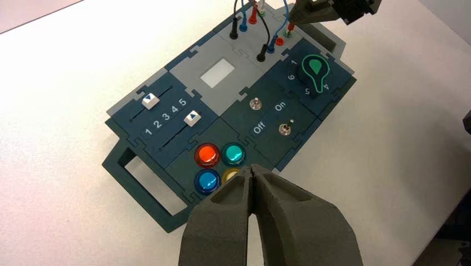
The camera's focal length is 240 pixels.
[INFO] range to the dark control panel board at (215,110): 33.0 cm
